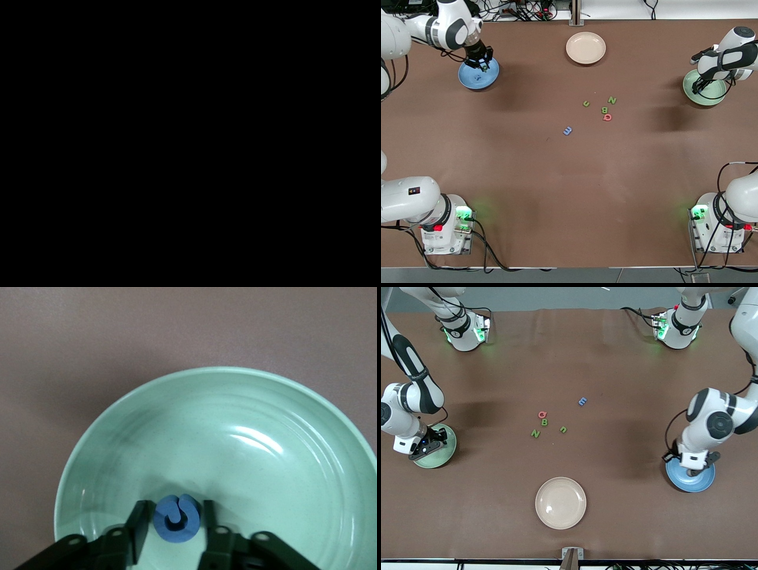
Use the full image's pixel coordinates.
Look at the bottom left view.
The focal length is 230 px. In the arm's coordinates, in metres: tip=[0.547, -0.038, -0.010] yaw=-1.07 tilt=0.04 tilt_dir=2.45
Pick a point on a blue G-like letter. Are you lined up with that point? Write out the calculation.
Blue G-like letter: pixel (175, 520)
Where the gripper would land: (174, 512)
Offset right in the picture ≈ 0.002 m
Offset up in the picture ≈ 0.004 m
Picture right, in the arm's axes = (cos(yaw), sin(yaw)) = (cos(-1.07), sin(-1.07)) = (0.480, -0.877)
Picture up, in the arm's axes = (-sin(yaw), cos(yaw)) = (0.877, 0.480)
Move = offset right × picture right + offset up × picture up = 0.002 × (0.480, -0.877) + 0.004 × (0.877, 0.480) = (0.004, 0.000) m
Goal = tip + move = (0.547, -0.038) + (0.004, 0.000) = (0.551, -0.038) m
Length of the move = √(0.004² + 0.000²) = 0.004 m
Lined up (within 0.02 m)? 0.004 < 0.02, so yes
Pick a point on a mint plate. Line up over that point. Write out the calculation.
Mint plate: pixel (247, 440)
Where the gripper would land: (174, 512)
Offset right in the picture ≈ 0.049 m
Offset up in the picture ≈ 0.054 m
Picture right, in the arm's axes = (cos(yaw), sin(yaw)) = (cos(-1.07), sin(-1.07)) = (0.480, -0.877)
Picture up, in the arm's axes = (-sin(yaw), cos(yaw)) = (0.877, 0.480)
Move = offset right × picture right + offset up × picture up = 0.049 × (0.480, -0.877) + 0.054 × (0.877, 0.480) = (0.071, -0.017) m
Goal = tip + move = (0.547, -0.038) + (0.071, -0.017) = (0.618, -0.055) m
Length of the move = √(0.071² + (-0.017)²) = 0.073 m
Lined up already (within 0.02 m)? 0.073 ≥ 0.02, so no
